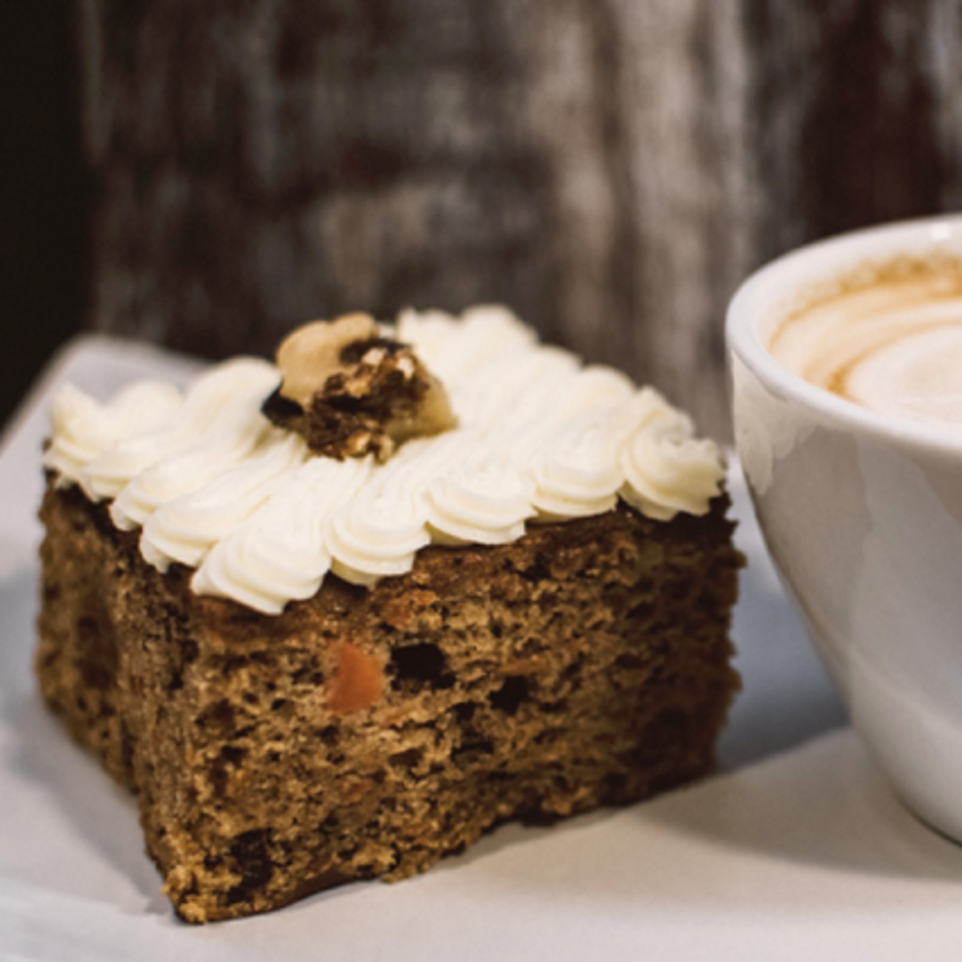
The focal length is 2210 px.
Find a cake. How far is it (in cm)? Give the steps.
Pixel: (382, 599)
Opposite edges: (37, 653), (735, 552)
Apparent size = √((735 − 37)² + (653 − 552)²) = 705 px
Physical size ≈ 8.2 cm
Distance = focal length × physical size / apparent size = 2210 × 8.2 / 705 = 25.7 cm
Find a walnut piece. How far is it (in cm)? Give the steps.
Pixel: (355, 389)
Opposite edges: (278, 369), (455, 416)
Apparent size = √((455 − 278)² + (416 − 369)²) = 183 px
Physical size ≈ 2.2 cm
Distance = focal length × physical size / apparent size = 2210 × 2.2 / 183 = 26.6 cm
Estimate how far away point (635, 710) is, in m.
0.270
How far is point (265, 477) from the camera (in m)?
0.257
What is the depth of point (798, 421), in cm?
24.0
